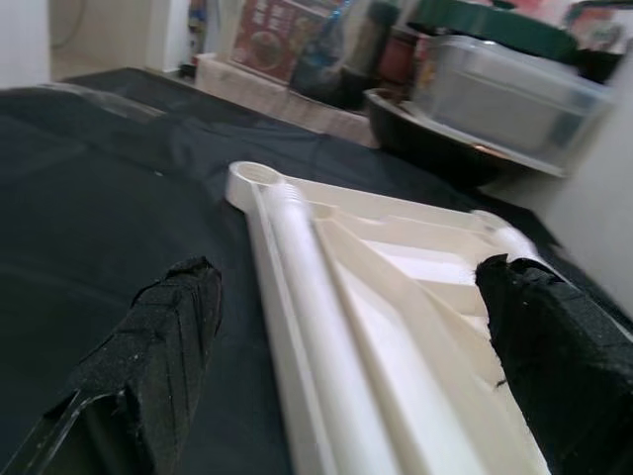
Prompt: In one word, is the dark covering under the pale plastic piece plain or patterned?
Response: Plain

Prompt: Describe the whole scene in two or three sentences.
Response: A cream-white plastic frame with rounded bars lies on a dark cloth-like surface, between two gripper fingers wrapped in black tape. Behind it are a dark bowl-like container, a clear plastic box and other household items. The background is a bit blurry.

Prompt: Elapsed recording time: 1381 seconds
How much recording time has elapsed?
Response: 1381 seconds

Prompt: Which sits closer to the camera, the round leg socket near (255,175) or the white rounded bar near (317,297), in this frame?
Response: The white rounded bar.

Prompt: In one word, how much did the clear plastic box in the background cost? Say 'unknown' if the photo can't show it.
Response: Unknown

